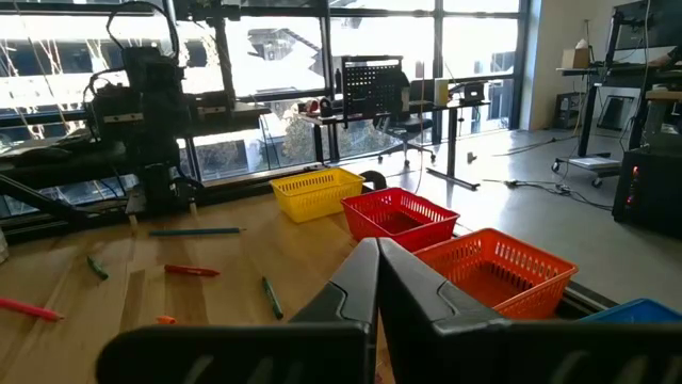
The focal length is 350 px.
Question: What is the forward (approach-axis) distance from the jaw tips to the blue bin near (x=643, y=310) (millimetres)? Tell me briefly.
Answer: I'd say 152 millimeters.

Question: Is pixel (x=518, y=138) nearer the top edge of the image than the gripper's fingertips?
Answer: Yes.

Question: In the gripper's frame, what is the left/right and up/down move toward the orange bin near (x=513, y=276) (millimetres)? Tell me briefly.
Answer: You'd move 175 millimeters right and 169 millimeters down.

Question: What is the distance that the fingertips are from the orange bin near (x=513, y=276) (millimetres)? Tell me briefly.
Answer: Looks like 338 millimeters.

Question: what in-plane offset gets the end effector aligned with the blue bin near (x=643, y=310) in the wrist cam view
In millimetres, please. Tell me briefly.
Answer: Approximately 251 millimeters right and 149 millimeters down.

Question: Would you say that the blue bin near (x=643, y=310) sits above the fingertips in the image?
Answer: No.

